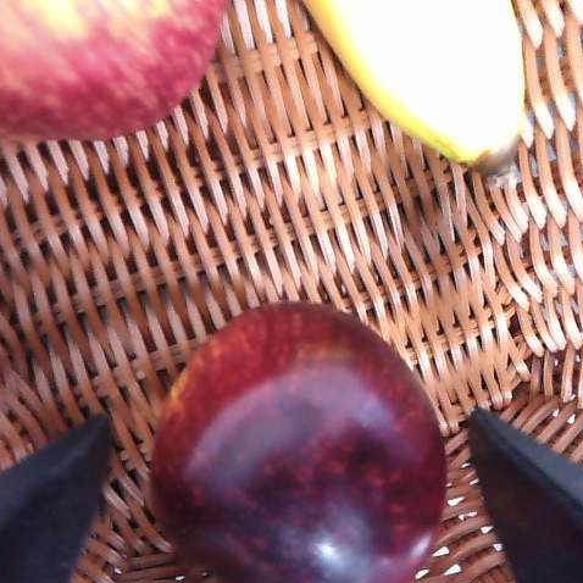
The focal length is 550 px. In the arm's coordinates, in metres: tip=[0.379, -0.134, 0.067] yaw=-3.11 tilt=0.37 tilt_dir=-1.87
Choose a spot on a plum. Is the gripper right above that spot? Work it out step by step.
Plum: pixel (300, 445)
Where the gripper would land: (296, 426)
Error right in the image ≈ -0.003 m
Error up in the image ≈ 0.003 m
Image right, in the arm's axes = (cos(yaw), sin(yaw)) = (cos(-3.11), sin(-3.11)) = (-1.000, -0.032)
Image up, in the arm's axes = (-sin(yaw), cos(yaw)) = (0.032, -1.000)
Move = error right · image right + error up · image up = -0.003 · (-1.000, -0.032) + 0.003 · (0.032, -1.000) = (0.003, -0.003) m
Goal = tip + move = (0.379, -0.134) + (0.003, -0.003) = (0.382, -0.137) m
Length of the move = √(0.003² + (-0.003)²) = 0.004 m
Lined up (within 0.02 m)? 0.004 < 0.02, so yes
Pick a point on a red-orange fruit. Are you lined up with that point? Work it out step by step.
Red-orange fruit: pixel (44, 61)
Where the gripper would land: (296, 426)
Error right in the image ≈ -0.043 m
Error up in the image ≈ 0.065 m
Image right, in the arm's axes = (cos(yaw), sin(yaw)) = (cos(-3.11), sin(-3.11)) = (-1.000, -0.032)
Image up, in the arm's axes = (-sin(yaw), cos(yaw)) = (0.032, -1.000)
Move = error right · image right + error up · image up = -0.043 · (-1.000, -0.032) + 0.065 · (0.032, -1.000) = (0.045, -0.064) m
Goal = tip + move = (0.379, -0.134) + (0.045, -0.064) = (0.424, -0.198) m
Length of the move = √(0.045² + (-0.064)²) = 0.078 m
Lined up (within 0.02 m)? 0.078 ≥ 0.02, so no
